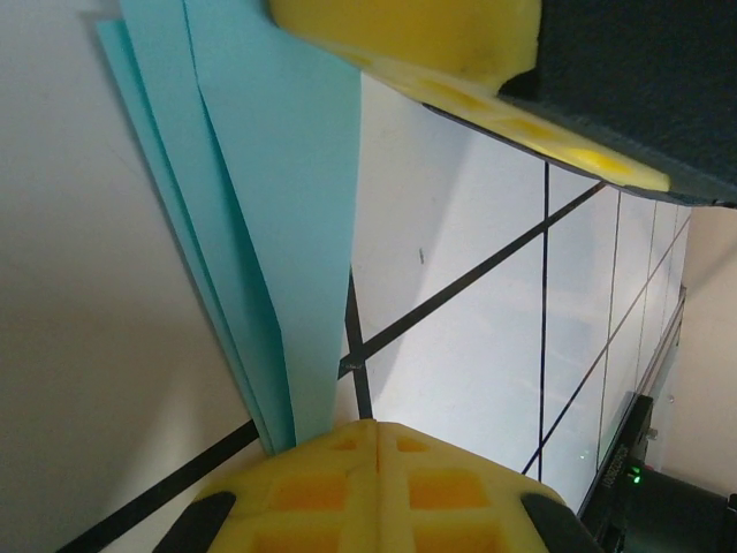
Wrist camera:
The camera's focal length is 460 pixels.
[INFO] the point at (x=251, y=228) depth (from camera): 2.7 in
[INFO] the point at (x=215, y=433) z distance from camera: 2.8 in
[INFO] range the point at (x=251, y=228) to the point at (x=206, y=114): 0.7 in
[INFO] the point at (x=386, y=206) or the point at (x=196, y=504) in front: the point at (x=196, y=504)
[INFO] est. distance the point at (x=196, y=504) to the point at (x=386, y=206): 2.4 in
